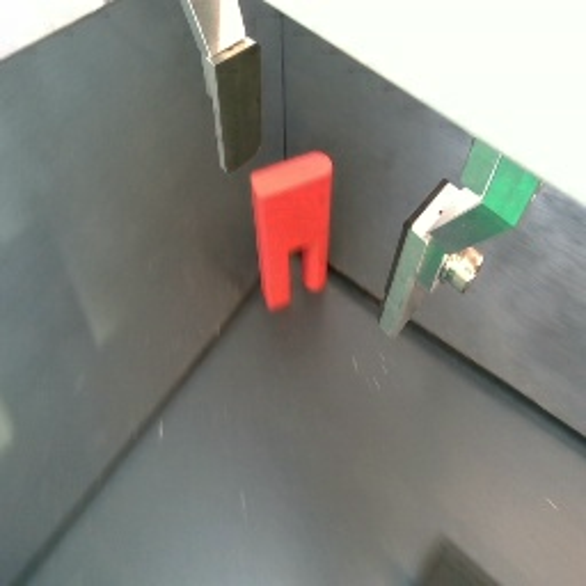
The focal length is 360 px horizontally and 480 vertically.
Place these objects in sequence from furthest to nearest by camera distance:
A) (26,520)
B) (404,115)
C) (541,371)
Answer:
(404,115) > (541,371) > (26,520)

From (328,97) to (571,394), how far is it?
0.277 m

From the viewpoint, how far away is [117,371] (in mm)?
270

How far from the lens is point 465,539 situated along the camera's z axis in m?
0.242

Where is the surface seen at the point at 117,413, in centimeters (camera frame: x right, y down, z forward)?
(-12.7, 6.7, 26.9)

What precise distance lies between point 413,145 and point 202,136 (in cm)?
18.6

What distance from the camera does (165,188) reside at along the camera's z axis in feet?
0.976

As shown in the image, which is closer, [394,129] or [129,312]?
[129,312]

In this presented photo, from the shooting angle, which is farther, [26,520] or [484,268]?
[484,268]

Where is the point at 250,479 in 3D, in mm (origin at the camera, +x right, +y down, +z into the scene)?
(-26, 103, 266)

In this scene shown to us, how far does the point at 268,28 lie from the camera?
1.197 feet

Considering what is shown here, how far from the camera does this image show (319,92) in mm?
353

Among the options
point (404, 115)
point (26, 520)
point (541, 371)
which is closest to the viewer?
point (26, 520)

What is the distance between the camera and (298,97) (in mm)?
364

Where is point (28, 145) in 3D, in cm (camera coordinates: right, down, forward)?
(-17.8, -7.8, 24.5)

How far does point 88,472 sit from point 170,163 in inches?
7.48

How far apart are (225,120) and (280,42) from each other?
259 mm

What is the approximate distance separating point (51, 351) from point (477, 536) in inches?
12.14

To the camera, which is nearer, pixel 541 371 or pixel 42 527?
pixel 42 527

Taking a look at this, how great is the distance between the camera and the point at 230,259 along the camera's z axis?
12.92 inches

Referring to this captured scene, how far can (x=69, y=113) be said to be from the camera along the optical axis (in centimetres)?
26.0

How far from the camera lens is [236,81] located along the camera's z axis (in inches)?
5.79

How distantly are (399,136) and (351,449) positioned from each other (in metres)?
0.207
